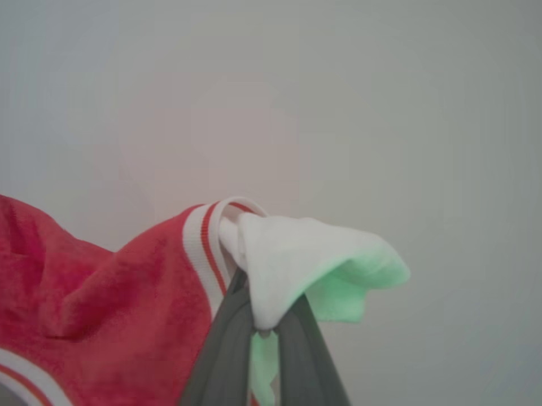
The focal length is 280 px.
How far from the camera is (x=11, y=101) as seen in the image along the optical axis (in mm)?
308

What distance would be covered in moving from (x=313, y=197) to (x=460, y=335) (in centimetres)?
20.0

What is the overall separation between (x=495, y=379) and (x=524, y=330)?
6.3cm

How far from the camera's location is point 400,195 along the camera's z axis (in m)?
0.256

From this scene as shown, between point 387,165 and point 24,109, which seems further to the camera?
point 24,109

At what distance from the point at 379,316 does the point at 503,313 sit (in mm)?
111

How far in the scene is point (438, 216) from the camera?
0.255m

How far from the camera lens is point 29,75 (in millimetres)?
292

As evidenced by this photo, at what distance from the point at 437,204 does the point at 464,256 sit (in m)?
0.055

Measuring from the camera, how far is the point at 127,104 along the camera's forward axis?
0.287 m

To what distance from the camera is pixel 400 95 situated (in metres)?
0.261

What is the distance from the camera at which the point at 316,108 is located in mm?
274

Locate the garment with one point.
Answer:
(71,282)

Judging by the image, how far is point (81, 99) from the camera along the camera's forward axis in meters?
0.291

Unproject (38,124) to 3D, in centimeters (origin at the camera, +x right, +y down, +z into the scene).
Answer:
(-27.4, -9.2, 31.7)

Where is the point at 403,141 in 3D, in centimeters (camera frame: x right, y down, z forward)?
(12.1, -5.6, 25.9)
